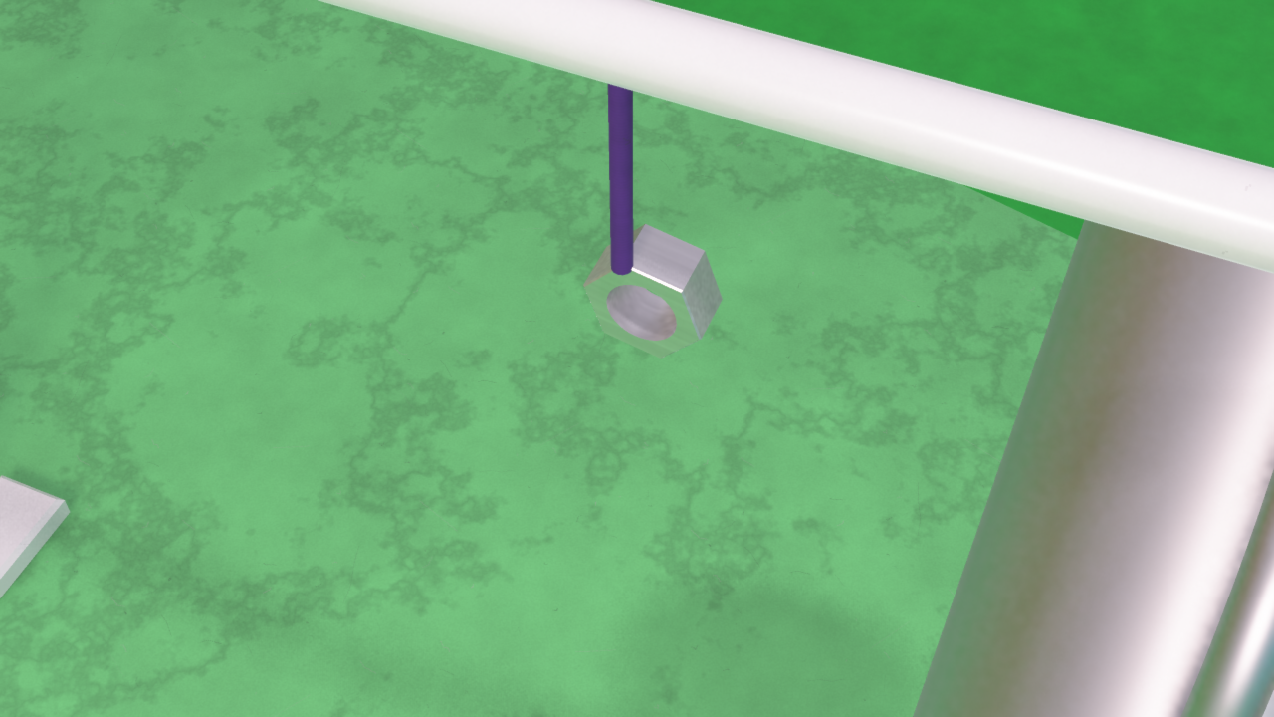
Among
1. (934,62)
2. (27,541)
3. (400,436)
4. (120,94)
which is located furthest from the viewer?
(934,62)

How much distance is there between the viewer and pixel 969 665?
289 mm

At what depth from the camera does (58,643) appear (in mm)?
605

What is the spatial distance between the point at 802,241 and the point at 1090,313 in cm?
46.4

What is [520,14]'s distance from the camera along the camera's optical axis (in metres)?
0.233

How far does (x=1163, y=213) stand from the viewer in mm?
210

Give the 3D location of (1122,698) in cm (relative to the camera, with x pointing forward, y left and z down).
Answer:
(26.4, -7.8, 5.5)

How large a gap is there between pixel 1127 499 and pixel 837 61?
93 millimetres

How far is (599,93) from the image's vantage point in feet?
2.650

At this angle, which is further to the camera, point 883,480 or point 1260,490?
point 883,480

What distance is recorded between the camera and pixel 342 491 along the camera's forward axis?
65.0 cm

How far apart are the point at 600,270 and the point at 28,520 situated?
424 mm

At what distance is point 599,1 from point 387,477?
44.5 cm

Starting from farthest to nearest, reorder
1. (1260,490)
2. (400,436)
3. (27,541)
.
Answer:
1. (400,436)
2. (27,541)
3. (1260,490)

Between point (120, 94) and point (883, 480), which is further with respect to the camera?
point (120, 94)

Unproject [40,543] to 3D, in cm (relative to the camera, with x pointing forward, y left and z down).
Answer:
(62.9, 23.0, 7.1)

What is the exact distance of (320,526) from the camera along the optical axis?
639 mm

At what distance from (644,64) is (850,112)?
0.099 ft

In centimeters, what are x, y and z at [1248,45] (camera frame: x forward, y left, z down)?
(181.9, -68.1, -34.8)

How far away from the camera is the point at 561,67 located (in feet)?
0.775

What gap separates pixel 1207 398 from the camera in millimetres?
258

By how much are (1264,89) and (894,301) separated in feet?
4.020
